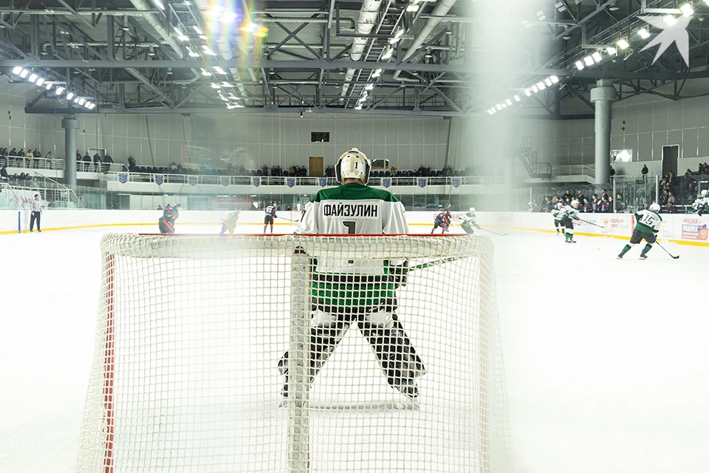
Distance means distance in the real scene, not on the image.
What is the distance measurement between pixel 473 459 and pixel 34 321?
416 cm

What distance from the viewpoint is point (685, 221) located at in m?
14.1

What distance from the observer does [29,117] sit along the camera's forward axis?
28.5 meters

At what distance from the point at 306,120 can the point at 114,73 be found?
10773 mm

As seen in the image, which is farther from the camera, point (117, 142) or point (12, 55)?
point (117, 142)

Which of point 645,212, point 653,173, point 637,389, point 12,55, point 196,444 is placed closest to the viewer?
point 196,444

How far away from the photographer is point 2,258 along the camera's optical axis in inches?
407

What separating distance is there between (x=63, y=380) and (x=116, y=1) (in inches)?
578

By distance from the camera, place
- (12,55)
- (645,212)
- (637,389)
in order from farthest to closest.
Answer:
(12,55)
(645,212)
(637,389)

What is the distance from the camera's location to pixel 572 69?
17578 mm

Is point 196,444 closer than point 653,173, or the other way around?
point 196,444

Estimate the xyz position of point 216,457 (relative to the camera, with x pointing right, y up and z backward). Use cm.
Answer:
(-50, -80, -213)

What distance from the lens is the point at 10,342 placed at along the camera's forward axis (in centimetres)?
416

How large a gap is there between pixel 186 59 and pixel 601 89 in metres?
14.4

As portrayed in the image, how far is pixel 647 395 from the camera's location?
3.11 m

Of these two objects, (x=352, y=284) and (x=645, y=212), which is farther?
(x=645, y=212)

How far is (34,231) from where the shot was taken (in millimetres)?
18531

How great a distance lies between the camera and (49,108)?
28062 mm

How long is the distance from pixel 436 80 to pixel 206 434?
20158mm

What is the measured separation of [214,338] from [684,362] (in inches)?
117

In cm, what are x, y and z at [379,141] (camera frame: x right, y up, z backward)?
(142, 529, -3278)

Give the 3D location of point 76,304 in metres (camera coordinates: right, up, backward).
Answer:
(-2.72, -0.66, -5.75)

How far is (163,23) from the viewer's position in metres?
14.9
